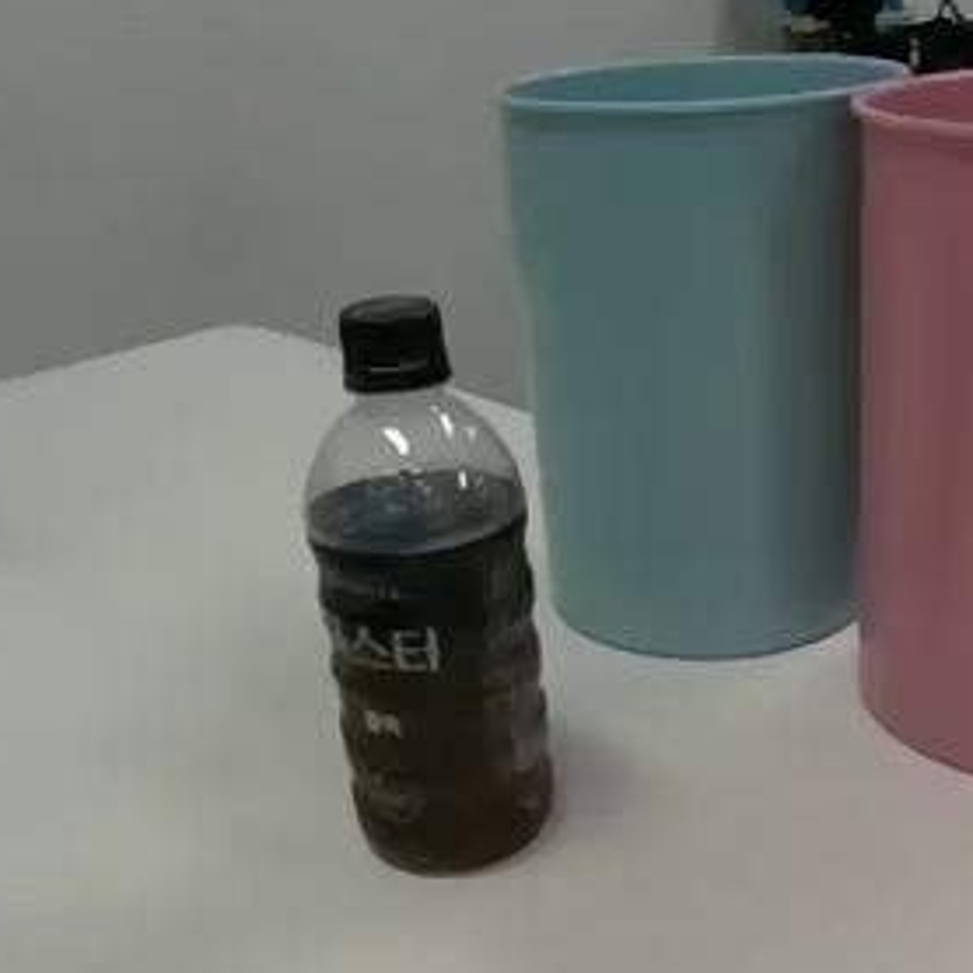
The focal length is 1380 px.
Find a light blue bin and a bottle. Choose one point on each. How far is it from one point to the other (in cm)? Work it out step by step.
Light blue bin: at (691, 285), depth ≈ 50.2 cm
Bottle: at (428, 589), depth ≈ 40.8 cm
Difference in the image plane ≈ 14.3 cm
Depth difference = 50.2 - 40.8 = 9.4 cm
Total distance = √(difference in the image plane² + depth difference²) = √(14.3² + 9.4²) = 17.1 cm
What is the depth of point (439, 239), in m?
1.815
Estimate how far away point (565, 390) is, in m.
0.549
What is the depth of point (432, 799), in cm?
44.4
